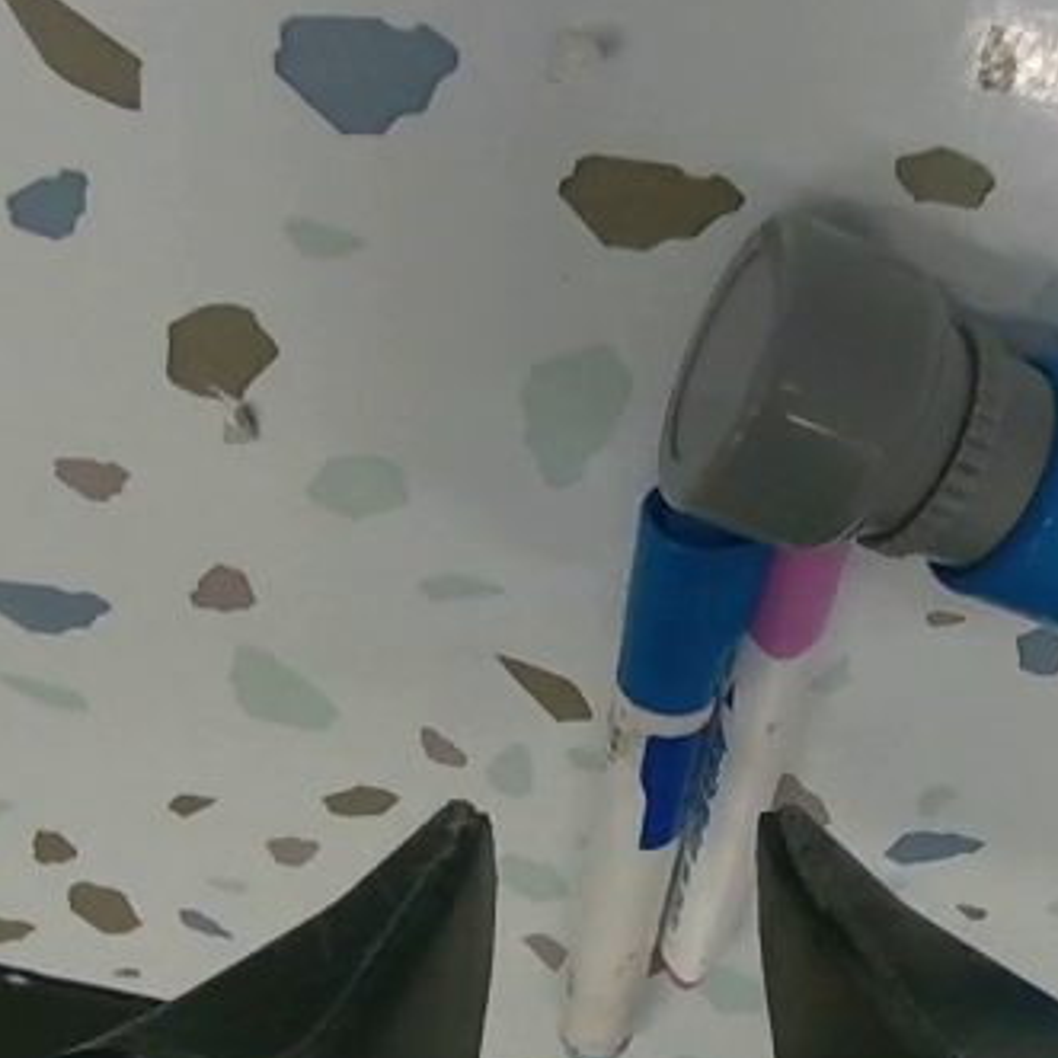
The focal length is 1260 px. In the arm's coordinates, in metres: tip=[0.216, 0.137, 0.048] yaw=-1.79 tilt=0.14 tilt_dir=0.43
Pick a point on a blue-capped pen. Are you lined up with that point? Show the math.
Blue-capped pen: pixel (695, 580)
Where the gripper would land: (639, 661)
Error right in the image ≈ 0.007 m
Error up in the image ≈ 0.015 m
Image right, in the arm's axes = (cos(yaw), sin(yaw)) = (cos(-1.79), sin(-1.79)) = (-0.217, -0.976)
Image up, in the arm's axes = (-sin(yaw), cos(yaw)) = (0.976, -0.217)
Move = error right · image right + error up · image up = 0.007 · (-0.217, -0.976) + 0.015 · (0.976, -0.217) = (0.013, -0.010) m
Goal = tip + move = (0.216, 0.137) + (0.013, -0.010) = (0.229, 0.127) m
Distance to move = √(0.013² + (-0.010)²) = 0.016 m
Lined up (within 0.02 m)? 0.016 < 0.02, so yes
